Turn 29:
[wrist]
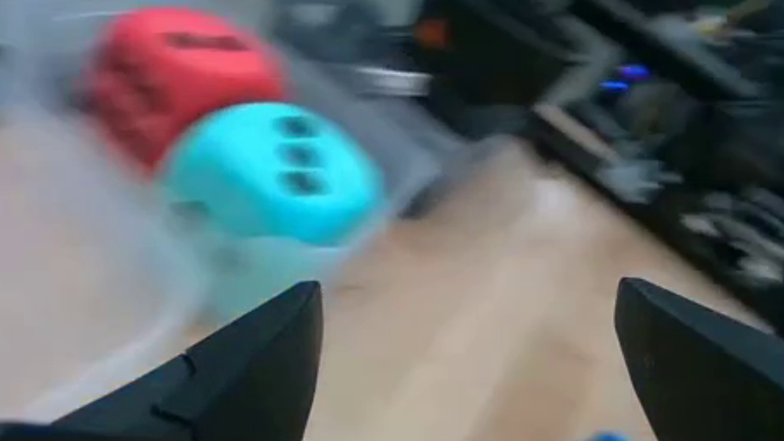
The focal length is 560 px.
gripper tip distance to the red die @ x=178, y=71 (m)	0.23
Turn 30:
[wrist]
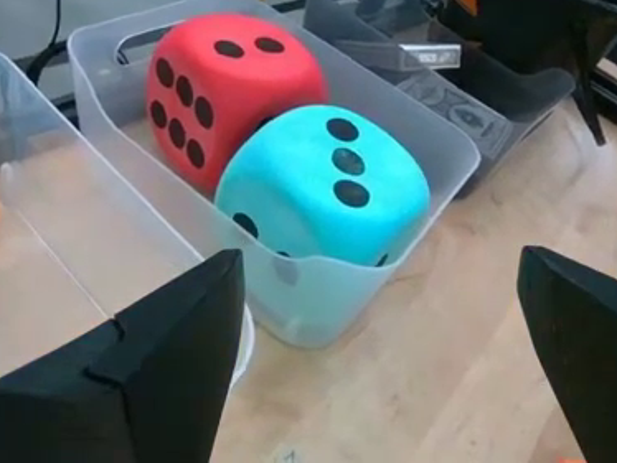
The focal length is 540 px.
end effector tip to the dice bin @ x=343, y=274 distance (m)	0.11
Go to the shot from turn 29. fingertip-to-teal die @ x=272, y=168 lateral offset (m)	0.07 to the left
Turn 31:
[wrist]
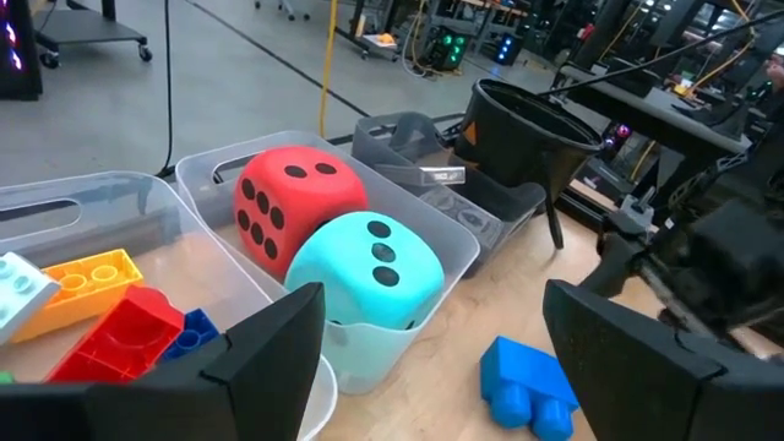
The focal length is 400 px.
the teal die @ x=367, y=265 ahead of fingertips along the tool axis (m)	0.12
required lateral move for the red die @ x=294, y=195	left
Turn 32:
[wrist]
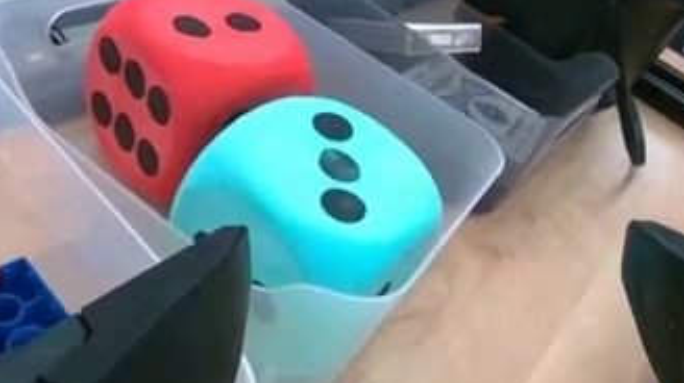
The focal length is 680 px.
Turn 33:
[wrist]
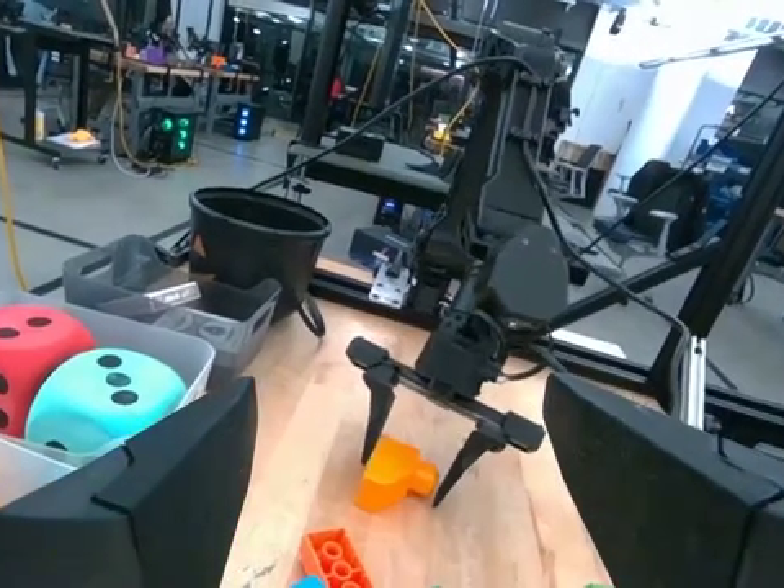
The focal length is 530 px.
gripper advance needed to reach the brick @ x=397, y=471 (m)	0.26
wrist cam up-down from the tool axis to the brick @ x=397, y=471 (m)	0.23 down
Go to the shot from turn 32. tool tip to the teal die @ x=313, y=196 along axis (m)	0.12
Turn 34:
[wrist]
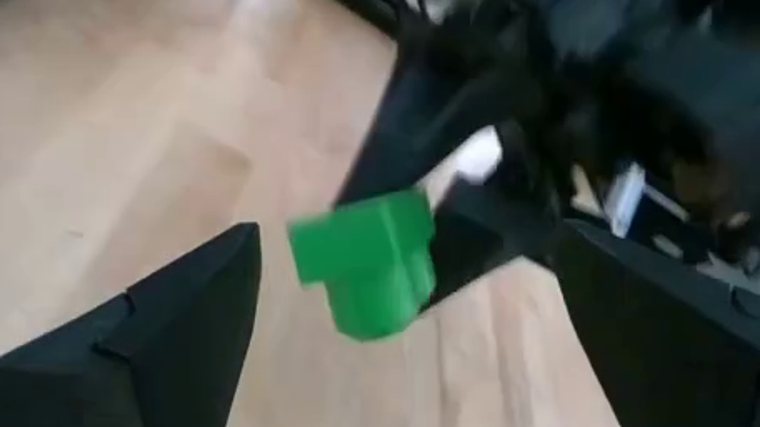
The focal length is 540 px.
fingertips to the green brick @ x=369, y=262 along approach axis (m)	0.03
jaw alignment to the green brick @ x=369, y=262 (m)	0.01 to the left, 0.03 down
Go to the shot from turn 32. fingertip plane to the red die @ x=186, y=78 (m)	0.17
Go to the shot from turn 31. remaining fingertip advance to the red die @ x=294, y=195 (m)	0.17
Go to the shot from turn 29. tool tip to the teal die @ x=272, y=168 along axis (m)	0.14
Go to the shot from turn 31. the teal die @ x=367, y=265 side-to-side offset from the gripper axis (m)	0.03 to the left
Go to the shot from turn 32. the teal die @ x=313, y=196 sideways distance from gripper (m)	0.03 to the left
